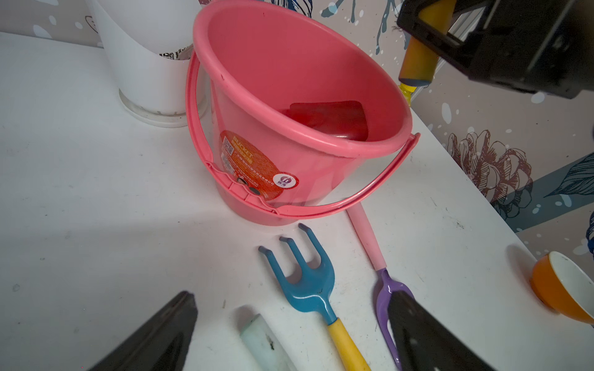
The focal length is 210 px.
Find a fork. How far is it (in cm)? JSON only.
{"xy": [308, 294], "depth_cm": 23.3}
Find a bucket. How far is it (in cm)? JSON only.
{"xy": [275, 61], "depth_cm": 27.0}
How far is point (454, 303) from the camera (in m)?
0.33
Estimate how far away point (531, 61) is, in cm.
9.4
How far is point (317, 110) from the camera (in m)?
0.27
